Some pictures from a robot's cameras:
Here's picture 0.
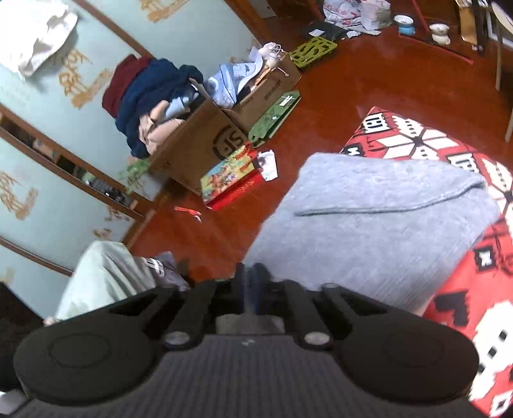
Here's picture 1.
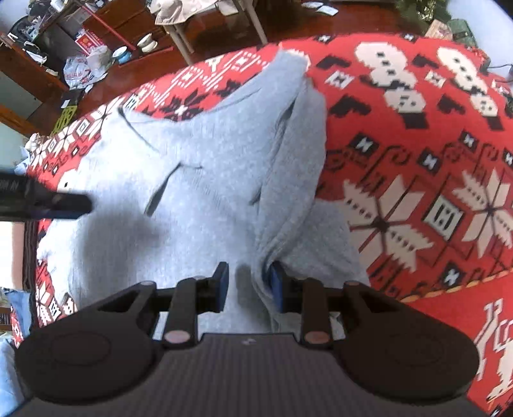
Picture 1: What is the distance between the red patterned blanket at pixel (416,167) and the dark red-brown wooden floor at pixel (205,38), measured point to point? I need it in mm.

1443 mm

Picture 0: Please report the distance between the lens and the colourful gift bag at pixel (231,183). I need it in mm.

1066 mm

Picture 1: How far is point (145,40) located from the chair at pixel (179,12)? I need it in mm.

909 mm

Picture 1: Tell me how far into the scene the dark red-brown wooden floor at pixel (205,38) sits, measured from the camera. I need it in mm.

1141 mm

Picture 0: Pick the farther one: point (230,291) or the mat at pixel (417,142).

The mat at pixel (417,142)

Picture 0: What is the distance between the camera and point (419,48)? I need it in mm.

917 mm

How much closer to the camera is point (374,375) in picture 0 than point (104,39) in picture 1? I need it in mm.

1108 mm

